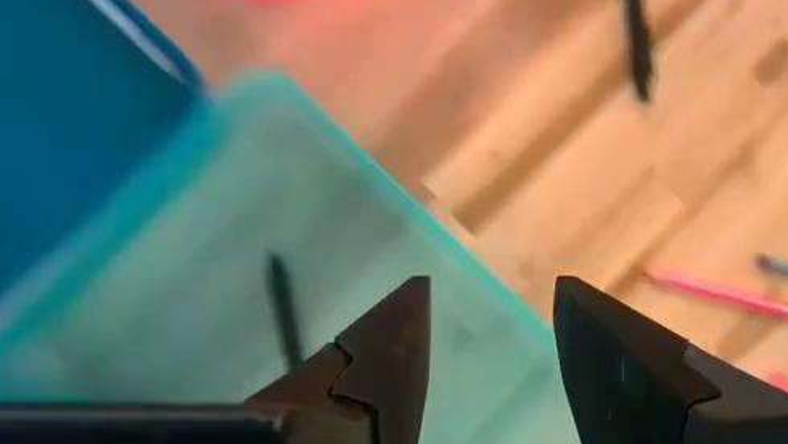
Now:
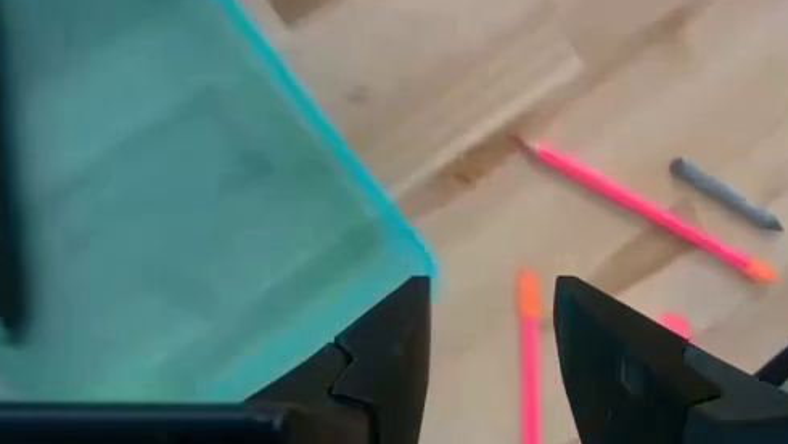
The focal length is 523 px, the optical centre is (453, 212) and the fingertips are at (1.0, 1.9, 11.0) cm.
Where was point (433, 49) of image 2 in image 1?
[572, 222]
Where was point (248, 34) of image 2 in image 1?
[446, 245]
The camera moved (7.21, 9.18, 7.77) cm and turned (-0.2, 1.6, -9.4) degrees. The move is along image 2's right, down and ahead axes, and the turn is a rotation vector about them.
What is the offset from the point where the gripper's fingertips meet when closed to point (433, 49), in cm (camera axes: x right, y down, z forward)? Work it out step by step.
Match in image 1: (572, 222)
Lens distortion: small
Corrected for the turn = (572, 222) rotated by (0.2, -1.6, 9.4) degrees = (554, 238)
Parallax in y = 238 - 49 = 189 px
Pixels from centre = 238 - 212 = 26 px
Depth = (focal length * move down - pixels from centre * move ahead) / parallax = (523 * 9.18 - 26 * 7.77) / 189 = (4801.14 - 202.02) / 189 = 4599.12 / 189 = 24.3 cm
Right of the camera = (x - centre x) * depth / focal length = (433 - 453) * 24.3 / 523 = -0.9 cm
Down from the camera = (y - centre y) * depth / focal length = (49 - 212) * 24.3 / 523 = -7.6 cm
Offset = (right, down, depth) - fingertips = (-0.9, -7.6, 24.3) - (1.0, 1.9, 11.0) = (-1.9, -9.5, 13.3) cm
If I closed now, would that point be between the fingertips? no
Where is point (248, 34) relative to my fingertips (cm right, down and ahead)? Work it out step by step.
Match in image 1: (446, 245)
Lens distortion: small
Corrected for the turn = (446, 245) rotated by (0.2, -1.6, 9.4) degrees = (426, 240)
Parallax in y = 240 - 34 = 206 px
Pixels from centre = 240 - 212 = 28 px
Depth = (focal length * move down - pixels from centre * move ahead) / parallax = (523 * 9.18 - 28 * 7.77) / 206 = (4801.14 - 217.56) / 206 = 4583.58 / 206 = 22.3 cm
Right of the camera = (x - centre x) * depth / focal length = (248 - 453) * 22.3 / 523 = -8.7 cm
Down from the camera = (y - centre y) * depth / focal length = (34 - 212) * 22.3 / 523 = -7.6 cm
Offset = (right, down, depth) - fingertips = (-8.7, -7.6, 22.3) - (1.0, 1.9, 11.0) = (-9.7, -9.5, 11.3) cm
If I closed now, would that point be between the fingertips? no
